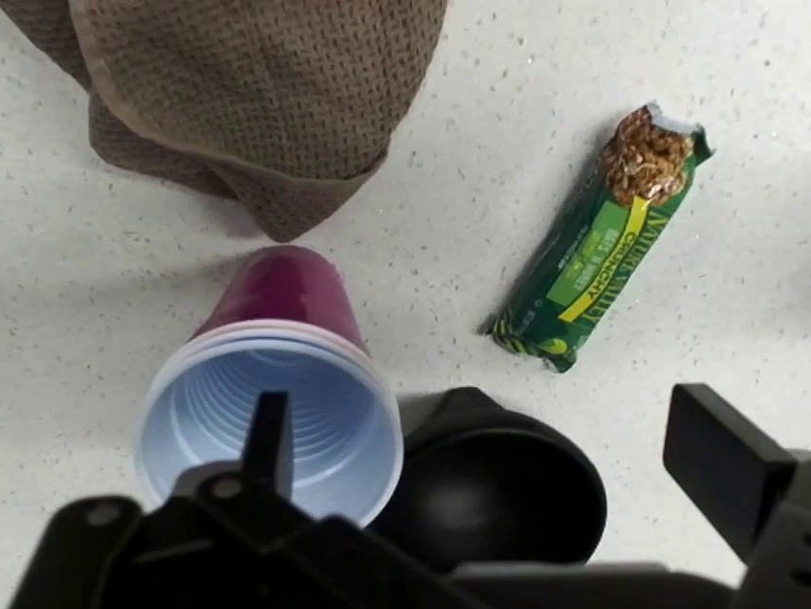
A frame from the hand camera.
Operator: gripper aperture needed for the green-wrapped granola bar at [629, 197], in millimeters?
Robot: approx. 43 millimeters
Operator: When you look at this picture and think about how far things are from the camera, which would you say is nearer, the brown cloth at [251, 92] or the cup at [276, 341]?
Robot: the cup
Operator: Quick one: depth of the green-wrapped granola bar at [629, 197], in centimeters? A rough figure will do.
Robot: approx. 31 centimeters
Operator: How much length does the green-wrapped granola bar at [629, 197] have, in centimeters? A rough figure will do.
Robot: approx. 13 centimeters
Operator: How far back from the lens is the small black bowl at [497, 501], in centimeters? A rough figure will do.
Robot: approx. 39 centimeters
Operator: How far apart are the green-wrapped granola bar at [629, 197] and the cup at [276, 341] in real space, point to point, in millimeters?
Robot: approx. 190 millimeters
